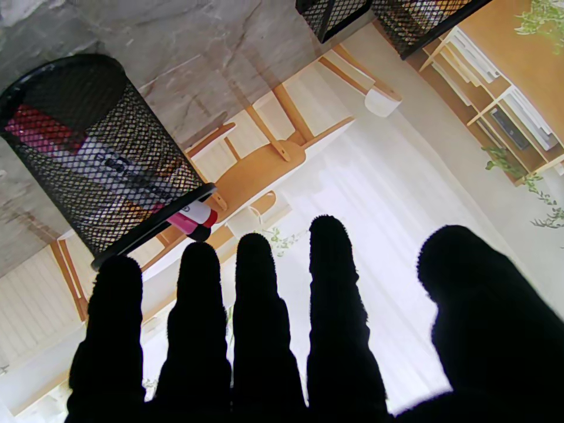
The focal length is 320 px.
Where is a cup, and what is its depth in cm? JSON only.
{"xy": [98, 152], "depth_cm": 17.9}
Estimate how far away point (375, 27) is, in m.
0.514
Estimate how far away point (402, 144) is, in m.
0.479
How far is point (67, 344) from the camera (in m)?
0.458
